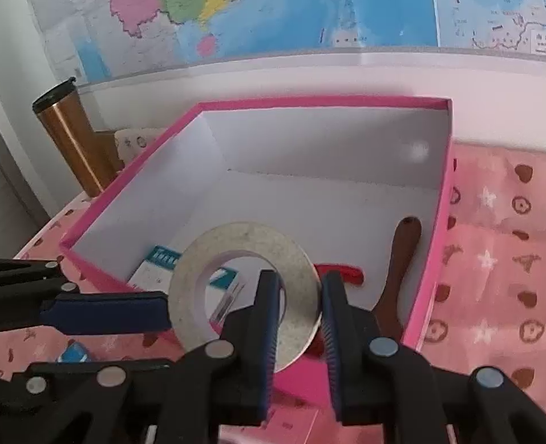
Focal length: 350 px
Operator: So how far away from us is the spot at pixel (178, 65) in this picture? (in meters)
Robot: 0.434 meters
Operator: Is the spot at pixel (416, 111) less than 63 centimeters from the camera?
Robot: Yep
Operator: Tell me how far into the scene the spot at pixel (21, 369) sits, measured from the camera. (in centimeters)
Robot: 29.9 centimeters
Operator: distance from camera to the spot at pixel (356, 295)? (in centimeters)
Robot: 27.3 centimeters
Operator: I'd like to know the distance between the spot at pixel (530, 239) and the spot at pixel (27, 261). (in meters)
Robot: 0.380 meters
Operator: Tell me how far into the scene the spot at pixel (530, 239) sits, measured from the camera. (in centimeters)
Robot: 26.2 centimeters
